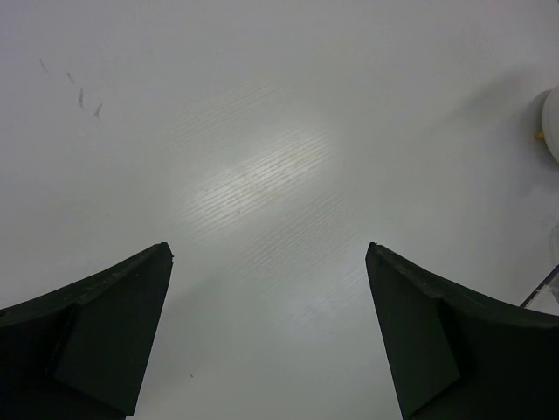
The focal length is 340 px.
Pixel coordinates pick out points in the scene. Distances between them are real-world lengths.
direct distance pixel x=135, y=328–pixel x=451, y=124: 477mm
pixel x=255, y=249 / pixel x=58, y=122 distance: 214mm
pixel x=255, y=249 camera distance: 353mm
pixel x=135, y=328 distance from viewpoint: 115mm
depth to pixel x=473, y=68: 493mm
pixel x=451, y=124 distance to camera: 467mm
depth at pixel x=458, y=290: 91mm
